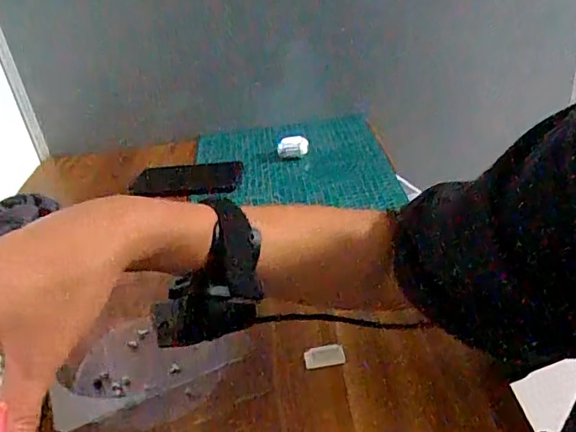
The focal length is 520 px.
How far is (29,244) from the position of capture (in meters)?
0.273

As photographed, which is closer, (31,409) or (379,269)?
(31,409)

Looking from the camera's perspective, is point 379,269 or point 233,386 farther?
point 233,386

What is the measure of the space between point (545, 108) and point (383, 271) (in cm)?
74.2

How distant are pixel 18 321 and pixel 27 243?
42 millimetres

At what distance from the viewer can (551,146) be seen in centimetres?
34.1

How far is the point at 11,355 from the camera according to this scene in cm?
25.6

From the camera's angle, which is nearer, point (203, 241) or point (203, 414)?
point (203, 241)

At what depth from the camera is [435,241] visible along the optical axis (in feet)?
1.292

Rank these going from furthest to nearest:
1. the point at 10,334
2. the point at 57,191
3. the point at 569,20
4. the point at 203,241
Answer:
the point at 57,191
the point at 569,20
the point at 203,241
the point at 10,334

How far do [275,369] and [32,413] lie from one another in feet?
0.770

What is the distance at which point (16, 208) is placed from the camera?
72.5cm

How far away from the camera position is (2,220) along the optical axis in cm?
70.5

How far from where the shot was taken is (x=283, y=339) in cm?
46.9

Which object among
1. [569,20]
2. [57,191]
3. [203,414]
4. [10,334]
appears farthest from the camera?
[57,191]

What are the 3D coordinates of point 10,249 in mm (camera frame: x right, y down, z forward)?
(-144, 17, 269)

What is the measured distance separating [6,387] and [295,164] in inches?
24.01

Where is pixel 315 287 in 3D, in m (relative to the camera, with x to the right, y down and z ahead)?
(0.022, 0.056, 0.405)

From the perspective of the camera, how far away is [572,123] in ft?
1.088

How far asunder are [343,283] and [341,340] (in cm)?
9.1

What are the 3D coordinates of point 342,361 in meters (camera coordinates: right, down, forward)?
(0.050, 0.132, 0.469)

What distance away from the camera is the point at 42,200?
2.532ft

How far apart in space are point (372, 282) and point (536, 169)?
147 mm
